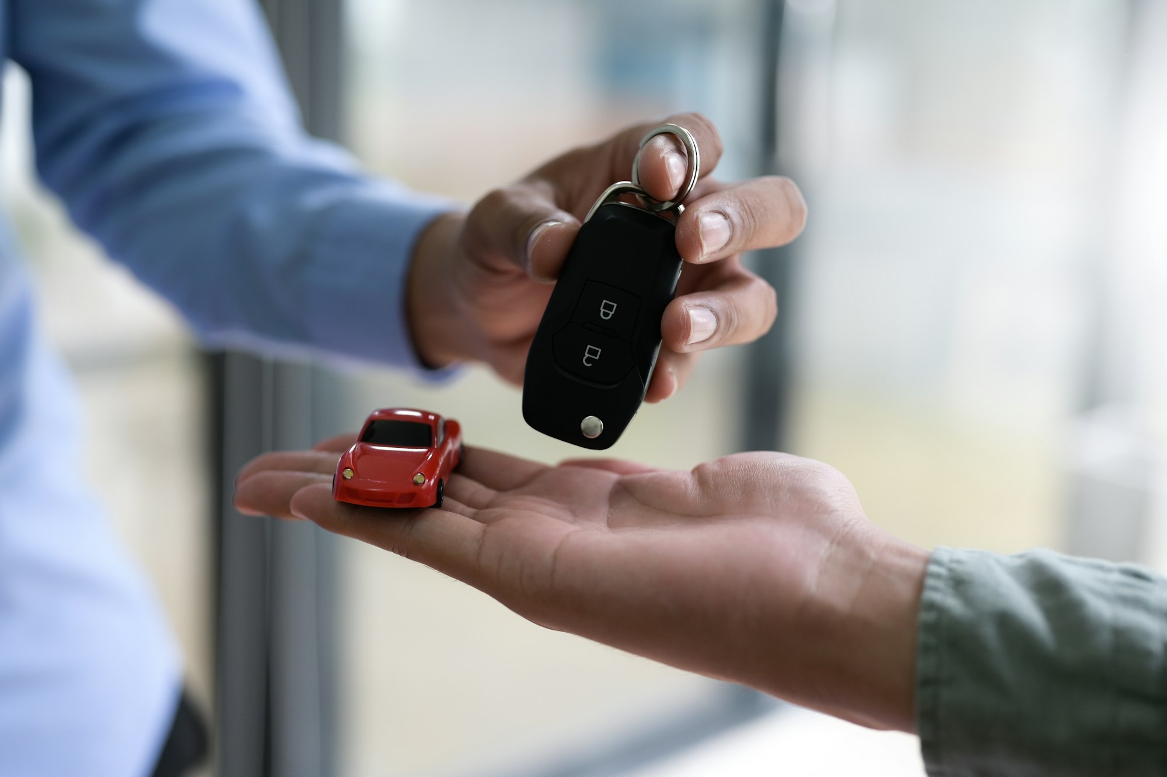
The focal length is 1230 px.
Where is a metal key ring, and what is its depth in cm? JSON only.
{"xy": [691, 164], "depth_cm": 36.8}
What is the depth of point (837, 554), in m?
0.329
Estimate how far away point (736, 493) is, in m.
0.361
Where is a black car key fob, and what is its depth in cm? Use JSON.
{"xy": [607, 314], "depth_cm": 36.4}
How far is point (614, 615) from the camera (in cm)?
32.2
